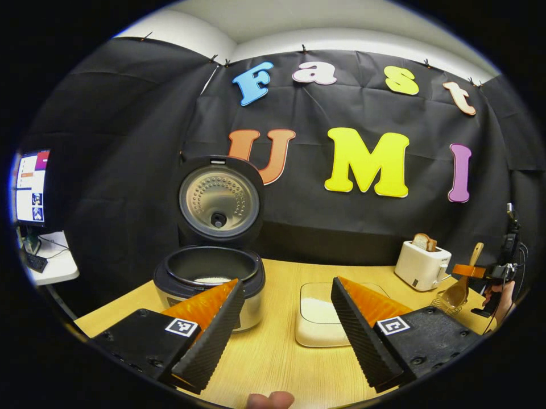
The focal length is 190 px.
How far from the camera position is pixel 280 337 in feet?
0.860

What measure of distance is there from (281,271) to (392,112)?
859mm

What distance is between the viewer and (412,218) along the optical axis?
20.85 inches

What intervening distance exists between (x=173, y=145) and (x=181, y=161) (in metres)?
0.111

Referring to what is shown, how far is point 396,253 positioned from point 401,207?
220mm

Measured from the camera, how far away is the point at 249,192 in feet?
1.316

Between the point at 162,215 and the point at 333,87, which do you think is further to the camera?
the point at 162,215

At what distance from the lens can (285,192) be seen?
0.712 meters

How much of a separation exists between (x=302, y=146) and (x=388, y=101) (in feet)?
1.532

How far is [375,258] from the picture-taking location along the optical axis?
62.0 cm

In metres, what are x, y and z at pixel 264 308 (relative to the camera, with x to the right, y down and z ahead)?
(-0.027, 0.287, 0.370)

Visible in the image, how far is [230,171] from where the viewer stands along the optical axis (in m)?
0.373

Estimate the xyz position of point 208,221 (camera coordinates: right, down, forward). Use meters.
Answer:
(-0.163, 0.049, 0.431)

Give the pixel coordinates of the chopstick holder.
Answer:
(442,305)

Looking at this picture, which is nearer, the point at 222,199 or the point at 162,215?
the point at 222,199

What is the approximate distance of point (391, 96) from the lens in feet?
1.724

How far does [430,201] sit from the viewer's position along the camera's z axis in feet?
1.610

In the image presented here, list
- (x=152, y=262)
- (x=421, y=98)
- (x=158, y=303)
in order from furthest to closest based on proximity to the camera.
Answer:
(x=152, y=262)
(x=421, y=98)
(x=158, y=303)
